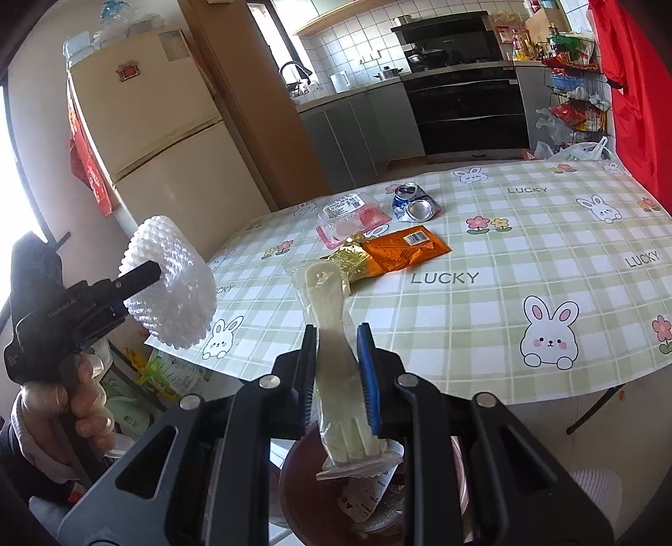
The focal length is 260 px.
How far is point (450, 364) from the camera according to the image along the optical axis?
23.4 cm

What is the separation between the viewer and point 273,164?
0.961 m

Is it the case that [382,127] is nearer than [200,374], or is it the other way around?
[200,374]

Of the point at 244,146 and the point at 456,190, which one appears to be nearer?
the point at 456,190

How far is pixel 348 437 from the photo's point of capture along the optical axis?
0.105 m

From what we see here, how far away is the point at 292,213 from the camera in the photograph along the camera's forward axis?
0.755m

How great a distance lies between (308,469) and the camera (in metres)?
0.310

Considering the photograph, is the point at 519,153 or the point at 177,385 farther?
the point at 519,153

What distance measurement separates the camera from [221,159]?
2.666ft

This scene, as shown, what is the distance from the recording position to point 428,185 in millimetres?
564

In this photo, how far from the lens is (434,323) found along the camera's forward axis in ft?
0.922

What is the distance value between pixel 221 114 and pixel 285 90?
0.344 m

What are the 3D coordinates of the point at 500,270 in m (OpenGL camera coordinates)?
(0.219, -0.002, -0.295)

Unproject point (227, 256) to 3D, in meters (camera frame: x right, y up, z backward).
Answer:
(-0.314, 0.036, -0.703)

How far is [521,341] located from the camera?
8.37 inches

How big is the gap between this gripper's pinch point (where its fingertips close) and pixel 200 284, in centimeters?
12.2

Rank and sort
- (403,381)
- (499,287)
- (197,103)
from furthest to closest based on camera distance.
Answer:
(197,103) > (499,287) > (403,381)

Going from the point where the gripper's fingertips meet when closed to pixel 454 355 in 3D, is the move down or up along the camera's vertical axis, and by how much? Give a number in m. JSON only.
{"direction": "down", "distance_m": 0.054}

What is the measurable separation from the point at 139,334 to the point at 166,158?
91.7 centimetres

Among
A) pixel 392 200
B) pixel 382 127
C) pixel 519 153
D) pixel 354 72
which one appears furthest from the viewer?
pixel 354 72

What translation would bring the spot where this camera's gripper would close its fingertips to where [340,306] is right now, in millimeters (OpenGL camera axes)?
(1, 16, -9)

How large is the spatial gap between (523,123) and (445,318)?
6.708ft

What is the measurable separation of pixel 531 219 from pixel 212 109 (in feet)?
3.352

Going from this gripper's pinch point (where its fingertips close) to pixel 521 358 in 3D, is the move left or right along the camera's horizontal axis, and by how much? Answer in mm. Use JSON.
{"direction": "right", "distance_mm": 184}

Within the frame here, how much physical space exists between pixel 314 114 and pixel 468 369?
1453 mm

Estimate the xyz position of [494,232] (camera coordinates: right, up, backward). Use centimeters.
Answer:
(25.2, 5.8, -35.5)

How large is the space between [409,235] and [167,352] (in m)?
0.527
